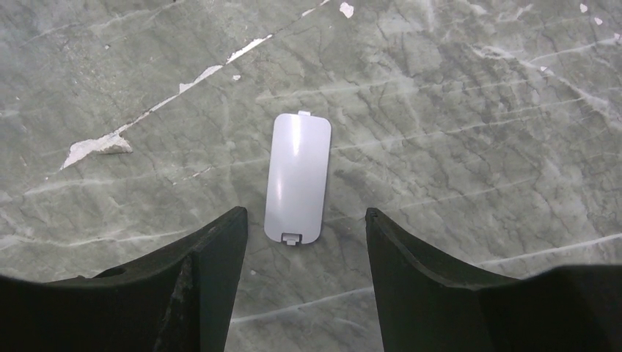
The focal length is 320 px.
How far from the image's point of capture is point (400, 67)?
6.11 inches

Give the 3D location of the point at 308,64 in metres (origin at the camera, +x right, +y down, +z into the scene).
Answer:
(-0.004, -0.052, 0.151)

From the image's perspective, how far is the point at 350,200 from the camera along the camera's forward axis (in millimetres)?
161

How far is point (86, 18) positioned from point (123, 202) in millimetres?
84

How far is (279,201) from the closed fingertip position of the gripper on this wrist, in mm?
14

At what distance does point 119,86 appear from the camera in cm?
14.5

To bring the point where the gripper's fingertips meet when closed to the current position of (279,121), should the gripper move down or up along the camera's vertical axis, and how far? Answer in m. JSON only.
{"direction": "up", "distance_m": 0.044}

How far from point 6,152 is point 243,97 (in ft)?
0.361

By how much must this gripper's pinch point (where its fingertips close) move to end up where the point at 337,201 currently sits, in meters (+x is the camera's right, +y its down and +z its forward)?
(0.016, -0.005, 0.011)

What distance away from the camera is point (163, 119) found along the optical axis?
5.83 inches

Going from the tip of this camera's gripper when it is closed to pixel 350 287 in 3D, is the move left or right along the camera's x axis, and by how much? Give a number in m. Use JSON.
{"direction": "right", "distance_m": 0.024}

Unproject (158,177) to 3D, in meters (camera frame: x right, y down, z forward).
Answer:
(-0.075, 0.001, 0.151)

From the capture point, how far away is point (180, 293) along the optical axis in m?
0.077

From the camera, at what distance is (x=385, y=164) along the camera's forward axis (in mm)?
160

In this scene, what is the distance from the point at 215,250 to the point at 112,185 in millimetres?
82

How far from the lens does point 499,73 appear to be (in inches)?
6.30

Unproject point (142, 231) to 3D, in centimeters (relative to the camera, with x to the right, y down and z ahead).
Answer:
(-8.4, 2.8, 15.3)

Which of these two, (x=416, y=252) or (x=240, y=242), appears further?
(x=240, y=242)

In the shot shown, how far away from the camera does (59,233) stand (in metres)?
0.150

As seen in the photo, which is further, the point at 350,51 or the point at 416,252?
the point at 350,51

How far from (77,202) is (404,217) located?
0.523ft

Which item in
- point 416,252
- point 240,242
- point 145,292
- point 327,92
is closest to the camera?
point 145,292

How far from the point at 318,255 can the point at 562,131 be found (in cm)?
14.4

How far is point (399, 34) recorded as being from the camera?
0.153m

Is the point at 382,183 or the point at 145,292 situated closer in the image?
the point at 145,292

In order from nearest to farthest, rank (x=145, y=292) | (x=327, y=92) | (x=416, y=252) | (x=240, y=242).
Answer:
1. (x=145, y=292)
2. (x=416, y=252)
3. (x=240, y=242)
4. (x=327, y=92)

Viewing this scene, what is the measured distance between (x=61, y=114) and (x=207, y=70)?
69mm
